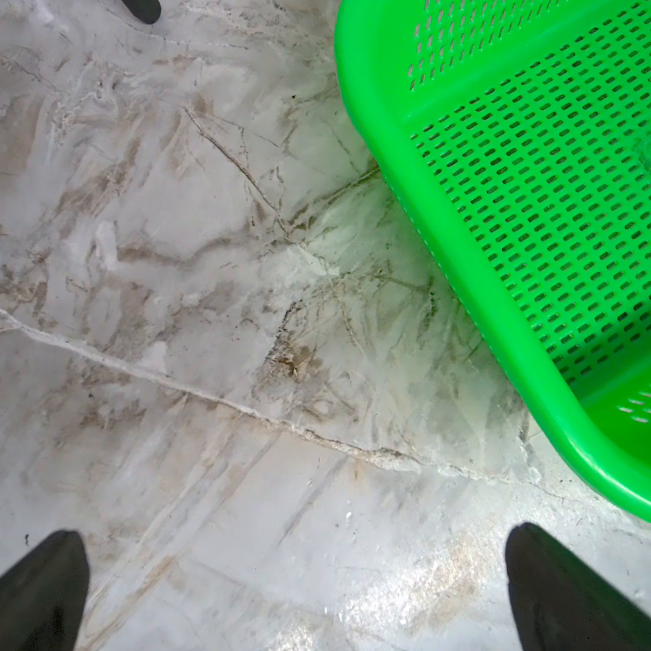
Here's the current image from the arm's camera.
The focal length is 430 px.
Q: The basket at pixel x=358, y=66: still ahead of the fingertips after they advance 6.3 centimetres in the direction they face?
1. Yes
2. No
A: 1
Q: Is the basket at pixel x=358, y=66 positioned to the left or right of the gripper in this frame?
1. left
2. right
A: 2
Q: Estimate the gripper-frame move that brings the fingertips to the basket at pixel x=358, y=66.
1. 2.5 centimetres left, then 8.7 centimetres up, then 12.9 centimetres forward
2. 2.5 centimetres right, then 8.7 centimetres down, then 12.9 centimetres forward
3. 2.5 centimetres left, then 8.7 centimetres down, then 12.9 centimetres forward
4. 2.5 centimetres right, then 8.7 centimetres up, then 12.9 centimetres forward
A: 4
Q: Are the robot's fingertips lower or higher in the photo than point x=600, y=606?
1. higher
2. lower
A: 1
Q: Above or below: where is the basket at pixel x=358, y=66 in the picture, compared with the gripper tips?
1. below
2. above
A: 2
